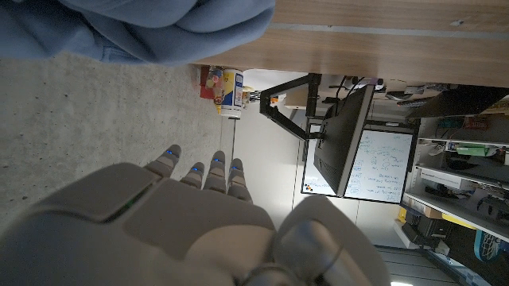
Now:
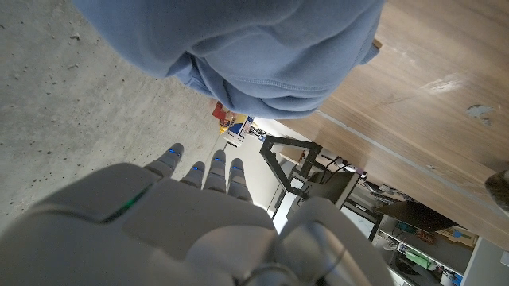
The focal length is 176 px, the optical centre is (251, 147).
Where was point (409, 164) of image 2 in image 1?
[429, 36]
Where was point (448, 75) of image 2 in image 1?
out of view
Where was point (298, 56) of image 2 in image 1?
out of view
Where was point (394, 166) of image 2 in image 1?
[409, 51]
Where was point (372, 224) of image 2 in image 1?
[410, 136]
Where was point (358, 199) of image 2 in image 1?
[385, 116]
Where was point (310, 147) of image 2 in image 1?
[308, 80]
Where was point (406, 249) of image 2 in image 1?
[455, 145]
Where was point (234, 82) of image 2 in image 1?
[118, 13]
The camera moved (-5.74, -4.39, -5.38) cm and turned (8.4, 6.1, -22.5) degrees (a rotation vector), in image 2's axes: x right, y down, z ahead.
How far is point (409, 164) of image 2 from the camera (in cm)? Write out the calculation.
Same point in image 1: (429, 36)
Lens distortion: small, but non-square pixels can throw off triangulation
Depth by eye ~ 41.8 cm
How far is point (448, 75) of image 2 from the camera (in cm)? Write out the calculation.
Same point in image 1: out of view, so can't triangulate
Depth by eye ~ 18.4 cm
